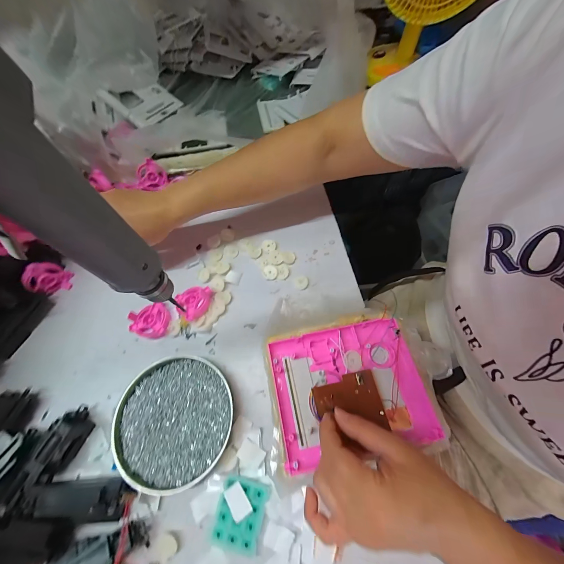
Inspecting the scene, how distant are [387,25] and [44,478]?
45.93 inches

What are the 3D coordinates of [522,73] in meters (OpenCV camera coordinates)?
(0.162, -0.140, 0.166)

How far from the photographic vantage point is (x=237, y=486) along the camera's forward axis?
269mm

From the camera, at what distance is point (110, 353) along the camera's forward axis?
1.124 ft

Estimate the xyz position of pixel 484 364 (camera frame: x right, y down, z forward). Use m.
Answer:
(0.192, 0.078, 0.232)

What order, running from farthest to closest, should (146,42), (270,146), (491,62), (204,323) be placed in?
(146,42) > (204,323) > (270,146) > (491,62)

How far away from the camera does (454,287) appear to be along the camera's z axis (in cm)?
25.6

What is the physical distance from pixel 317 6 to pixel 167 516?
986 millimetres

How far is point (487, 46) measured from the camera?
0.178 m

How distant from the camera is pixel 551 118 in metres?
0.164

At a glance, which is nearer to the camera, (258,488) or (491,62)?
(491,62)

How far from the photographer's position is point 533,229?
0.183 metres

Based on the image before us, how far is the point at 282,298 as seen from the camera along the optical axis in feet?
1.211

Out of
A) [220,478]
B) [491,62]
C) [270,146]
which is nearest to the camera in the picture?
[491,62]

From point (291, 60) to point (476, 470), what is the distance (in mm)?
858

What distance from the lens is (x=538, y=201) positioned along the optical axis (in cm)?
17.7

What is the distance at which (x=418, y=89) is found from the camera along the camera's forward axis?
219 millimetres

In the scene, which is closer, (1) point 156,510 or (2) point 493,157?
(2) point 493,157

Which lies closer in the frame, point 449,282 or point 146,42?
point 449,282

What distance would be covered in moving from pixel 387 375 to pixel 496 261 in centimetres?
16.2

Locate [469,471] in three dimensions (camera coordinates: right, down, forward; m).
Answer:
(0.239, 0.242, 0.315)

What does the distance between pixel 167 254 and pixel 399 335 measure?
36.9 centimetres

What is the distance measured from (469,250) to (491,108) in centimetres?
11.4
